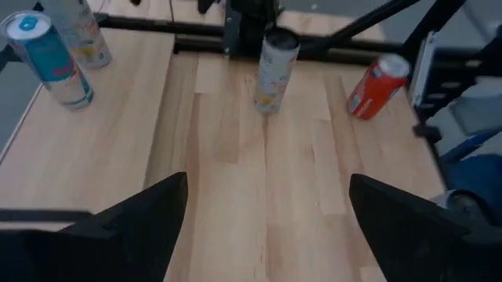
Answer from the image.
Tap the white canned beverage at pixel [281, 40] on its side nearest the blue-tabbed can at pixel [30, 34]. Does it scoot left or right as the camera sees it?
right
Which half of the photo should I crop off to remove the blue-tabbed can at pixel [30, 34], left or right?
left
